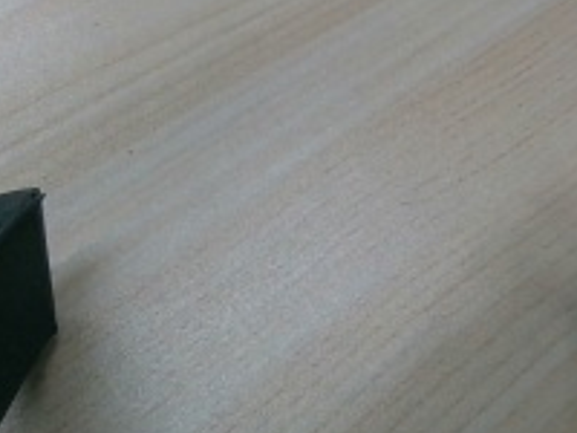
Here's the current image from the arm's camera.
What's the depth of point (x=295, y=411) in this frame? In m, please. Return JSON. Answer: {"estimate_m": 0.100}
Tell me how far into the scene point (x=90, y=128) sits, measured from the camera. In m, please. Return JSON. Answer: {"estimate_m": 0.119}
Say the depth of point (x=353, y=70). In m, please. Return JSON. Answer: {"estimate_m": 0.127}
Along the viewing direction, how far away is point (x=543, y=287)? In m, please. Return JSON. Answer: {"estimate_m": 0.110}
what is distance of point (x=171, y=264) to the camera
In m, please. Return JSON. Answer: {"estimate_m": 0.109}
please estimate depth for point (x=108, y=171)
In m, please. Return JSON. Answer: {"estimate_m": 0.116}
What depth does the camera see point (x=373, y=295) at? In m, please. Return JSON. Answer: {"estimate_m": 0.108}
